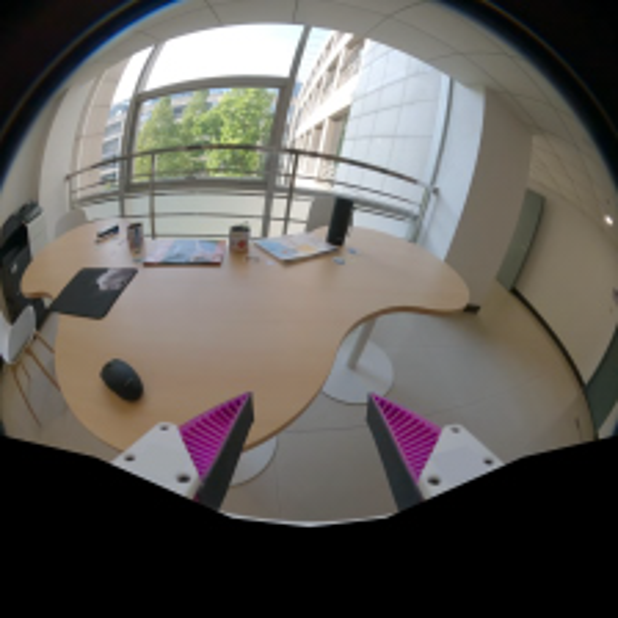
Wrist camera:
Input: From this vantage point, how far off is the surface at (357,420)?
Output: 1.17 m.
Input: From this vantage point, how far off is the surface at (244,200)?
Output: 1.94 m.
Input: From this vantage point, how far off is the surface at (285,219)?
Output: 2.03 m.
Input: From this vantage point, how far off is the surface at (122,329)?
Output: 0.42 m.
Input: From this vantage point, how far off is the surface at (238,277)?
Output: 0.68 m.
